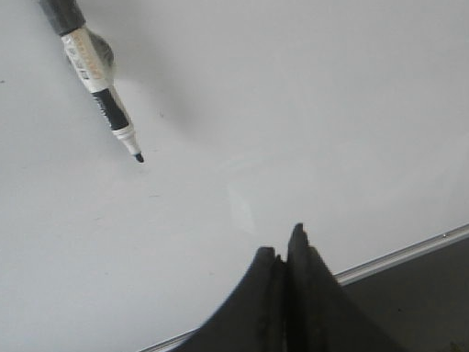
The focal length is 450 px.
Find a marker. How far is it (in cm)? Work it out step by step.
Location: (91, 68)
Edges: (77, 74), (113, 53)
Apparent size = sqrt((113 - 77)^2 + (74 - 53)^2) = 42 px
Real size ≈ 2.9 cm
Depth = focal length * real size / apparent size = 450 * 2.9 / 42 = 31.1 cm
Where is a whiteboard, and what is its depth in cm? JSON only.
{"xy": [362, 114], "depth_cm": 38.9}
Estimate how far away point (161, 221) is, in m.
0.38
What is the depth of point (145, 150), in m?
0.35
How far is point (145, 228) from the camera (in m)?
0.38
